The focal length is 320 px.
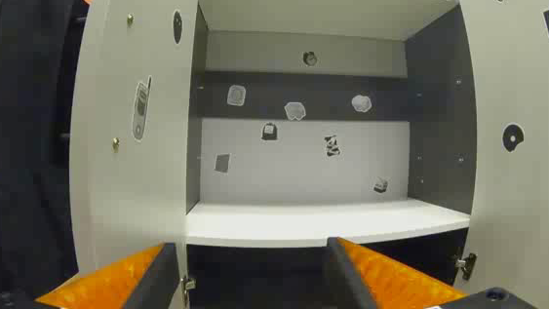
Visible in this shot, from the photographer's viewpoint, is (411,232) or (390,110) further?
(390,110)

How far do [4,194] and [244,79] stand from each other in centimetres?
81.2

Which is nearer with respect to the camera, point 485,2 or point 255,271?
point 485,2

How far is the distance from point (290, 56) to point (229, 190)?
36.3 centimetres

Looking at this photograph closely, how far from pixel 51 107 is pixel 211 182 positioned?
551 millimetres

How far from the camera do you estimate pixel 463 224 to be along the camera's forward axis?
1.520ft

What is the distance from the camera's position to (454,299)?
0.271ft

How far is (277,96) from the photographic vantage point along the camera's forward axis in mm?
663

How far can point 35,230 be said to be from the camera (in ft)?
2.447

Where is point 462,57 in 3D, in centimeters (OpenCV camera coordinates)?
(35.3, -18.2, 47.6)

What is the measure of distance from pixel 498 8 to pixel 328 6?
12.03 inches

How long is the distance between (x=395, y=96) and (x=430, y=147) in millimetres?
162

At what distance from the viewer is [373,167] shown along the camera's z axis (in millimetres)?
710

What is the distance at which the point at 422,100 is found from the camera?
64.0 centimetres

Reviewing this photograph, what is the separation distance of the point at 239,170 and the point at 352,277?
1.888 ft

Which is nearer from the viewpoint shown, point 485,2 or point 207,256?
point 485,2

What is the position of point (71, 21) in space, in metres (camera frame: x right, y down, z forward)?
(-0.614, -0.429, 0.715)

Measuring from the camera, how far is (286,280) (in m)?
0.600

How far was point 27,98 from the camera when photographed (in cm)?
70.5

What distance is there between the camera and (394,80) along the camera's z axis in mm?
682

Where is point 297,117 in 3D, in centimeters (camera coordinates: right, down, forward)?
(5.1, -9.0, 67.4)
